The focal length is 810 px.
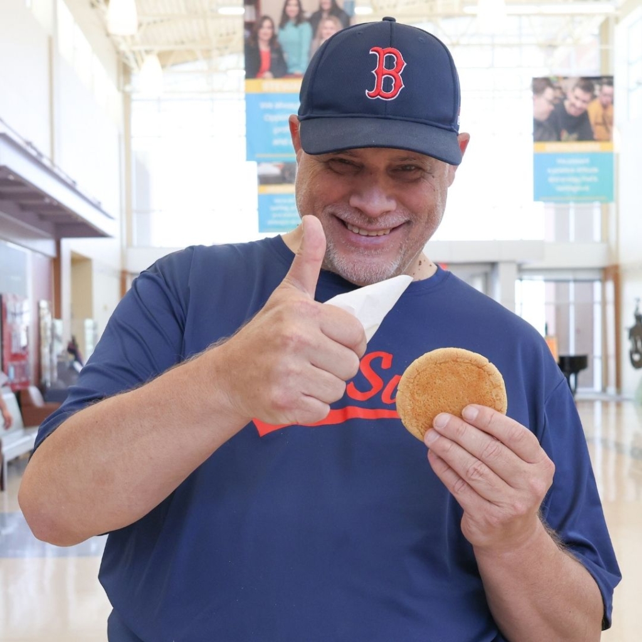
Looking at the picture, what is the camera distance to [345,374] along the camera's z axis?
1127 millimetres

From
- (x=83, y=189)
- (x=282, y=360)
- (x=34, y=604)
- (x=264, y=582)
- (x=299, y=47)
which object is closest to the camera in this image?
(x=282, y=360)

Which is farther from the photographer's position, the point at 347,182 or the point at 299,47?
the point at 299,47

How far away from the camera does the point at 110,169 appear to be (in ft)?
71.8

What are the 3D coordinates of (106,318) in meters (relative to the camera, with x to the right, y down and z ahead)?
(-5.63, -0.06, 21.34)

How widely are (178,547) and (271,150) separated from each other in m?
10.1

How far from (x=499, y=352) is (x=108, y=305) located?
67.6 ft

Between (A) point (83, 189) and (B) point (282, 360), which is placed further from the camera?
(A) point (83, 189)

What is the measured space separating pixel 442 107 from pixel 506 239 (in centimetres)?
2253

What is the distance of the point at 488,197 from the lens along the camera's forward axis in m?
23.8

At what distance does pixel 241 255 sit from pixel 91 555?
16.7 ft

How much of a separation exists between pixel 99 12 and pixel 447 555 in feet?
69.7

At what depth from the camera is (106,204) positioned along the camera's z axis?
2141 cm

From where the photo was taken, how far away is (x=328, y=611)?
53.9 inches

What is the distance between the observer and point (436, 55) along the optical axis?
1.60 meters

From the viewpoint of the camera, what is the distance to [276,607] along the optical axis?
53.8 inches

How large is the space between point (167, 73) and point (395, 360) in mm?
25136

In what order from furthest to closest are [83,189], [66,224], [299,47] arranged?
[83,189] > [66,224] > [299,47]

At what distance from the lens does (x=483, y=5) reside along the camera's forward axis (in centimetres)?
1232

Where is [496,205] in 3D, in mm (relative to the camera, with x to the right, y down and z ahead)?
(5161, -3394, 23875)

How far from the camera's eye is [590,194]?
15.1 m

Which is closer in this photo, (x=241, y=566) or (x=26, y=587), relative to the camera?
(x=241, y=566)

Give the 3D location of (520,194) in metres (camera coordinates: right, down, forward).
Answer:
(5.84, -3.71, 23.80)
